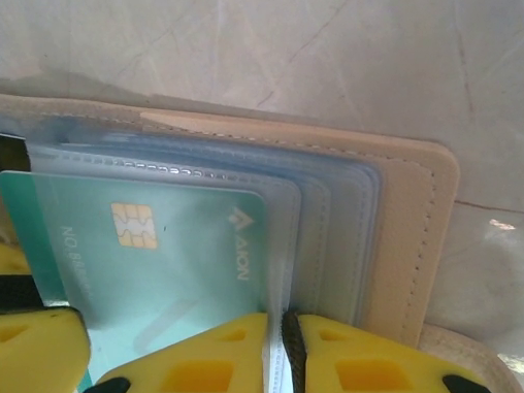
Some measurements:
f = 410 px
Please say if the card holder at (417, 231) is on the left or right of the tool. right
